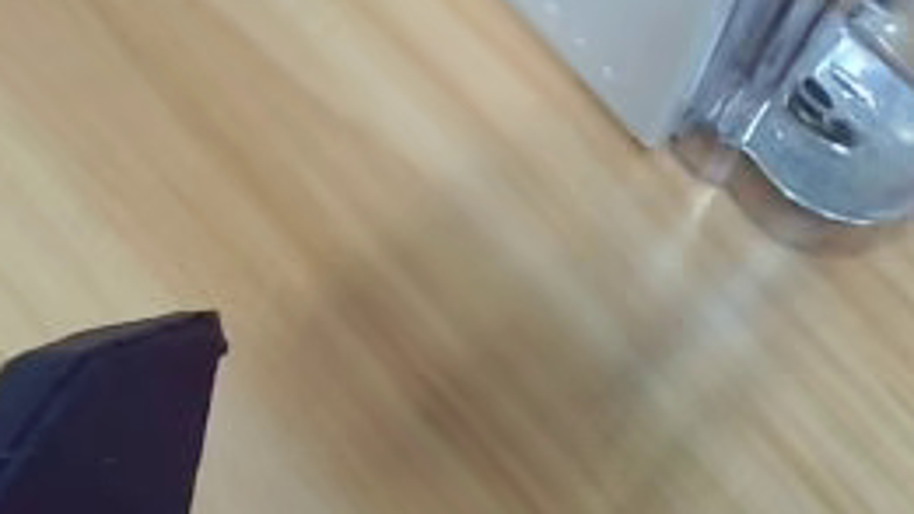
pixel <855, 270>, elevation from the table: 0 cm
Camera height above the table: 28 cm
